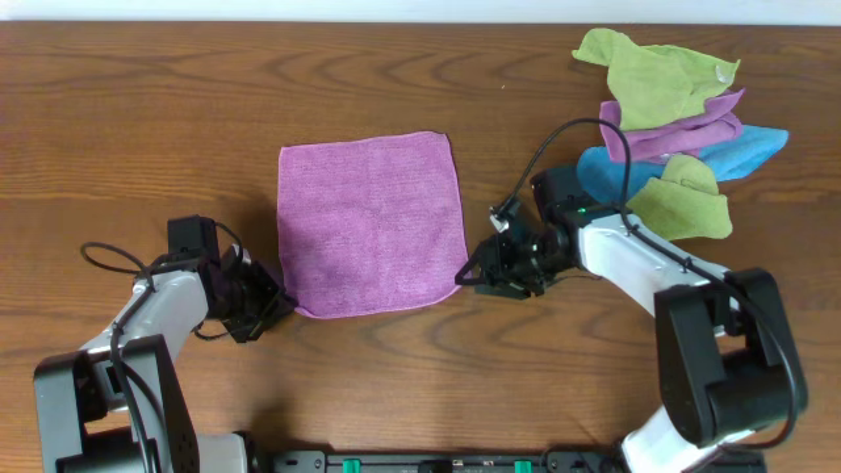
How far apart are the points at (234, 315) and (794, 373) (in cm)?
61.2
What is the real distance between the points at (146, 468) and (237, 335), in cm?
39.0
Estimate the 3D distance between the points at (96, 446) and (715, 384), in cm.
47.2
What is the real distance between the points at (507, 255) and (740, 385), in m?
0.370
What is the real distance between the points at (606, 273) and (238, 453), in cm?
44.7
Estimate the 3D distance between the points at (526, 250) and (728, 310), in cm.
31.0
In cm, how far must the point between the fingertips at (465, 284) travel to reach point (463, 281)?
3.2
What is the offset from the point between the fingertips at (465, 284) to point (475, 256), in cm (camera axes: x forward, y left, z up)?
-4.1, -1.0, 4.2
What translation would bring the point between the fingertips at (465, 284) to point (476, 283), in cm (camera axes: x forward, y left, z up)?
-6.1, -1.0, 0.7
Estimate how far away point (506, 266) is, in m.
0.786
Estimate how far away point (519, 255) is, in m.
0.790
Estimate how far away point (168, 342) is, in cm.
53.2
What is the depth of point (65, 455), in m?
0.433
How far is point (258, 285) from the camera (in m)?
0.815
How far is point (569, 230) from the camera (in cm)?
67.7
